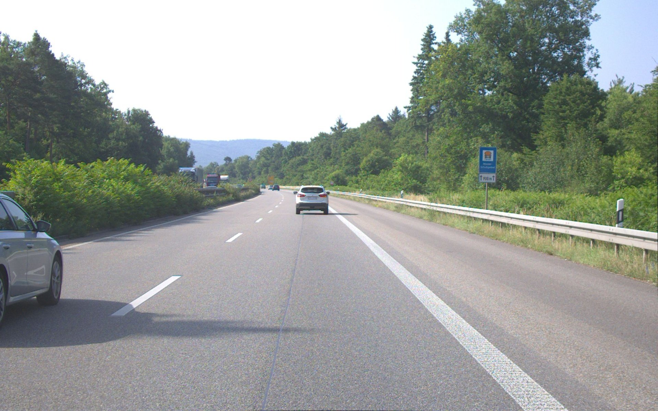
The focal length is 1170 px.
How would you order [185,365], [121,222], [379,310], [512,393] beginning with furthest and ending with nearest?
[121,222] > [379,310] > [185,365] > [512,393]

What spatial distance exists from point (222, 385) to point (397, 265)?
44.8 feet

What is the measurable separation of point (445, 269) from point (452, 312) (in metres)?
7.14

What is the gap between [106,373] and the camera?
9.42 m

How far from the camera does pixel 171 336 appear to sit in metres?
11.7

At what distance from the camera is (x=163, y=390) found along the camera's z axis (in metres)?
8.65

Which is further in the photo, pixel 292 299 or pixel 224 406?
pixel 292 299

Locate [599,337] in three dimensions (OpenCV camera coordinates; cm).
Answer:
(279, 138, 1199)

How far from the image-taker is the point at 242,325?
1258 cm

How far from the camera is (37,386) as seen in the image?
8783 mm

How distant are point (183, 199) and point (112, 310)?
143ft

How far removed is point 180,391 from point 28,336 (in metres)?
3.67

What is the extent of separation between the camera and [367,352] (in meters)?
10.7

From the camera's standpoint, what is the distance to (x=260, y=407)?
7998mm

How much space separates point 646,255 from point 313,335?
1073 cm

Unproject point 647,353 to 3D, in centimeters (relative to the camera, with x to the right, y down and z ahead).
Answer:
(293, 138, 1073)

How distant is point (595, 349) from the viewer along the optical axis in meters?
11.0

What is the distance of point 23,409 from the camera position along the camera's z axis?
7.94m

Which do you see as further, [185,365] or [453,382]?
[185,365]

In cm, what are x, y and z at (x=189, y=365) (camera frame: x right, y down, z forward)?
(-115, 137, 982)

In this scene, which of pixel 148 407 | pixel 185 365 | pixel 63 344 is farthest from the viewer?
pixel 63 344

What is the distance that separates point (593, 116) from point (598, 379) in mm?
67135

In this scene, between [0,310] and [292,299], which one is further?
[292,299]
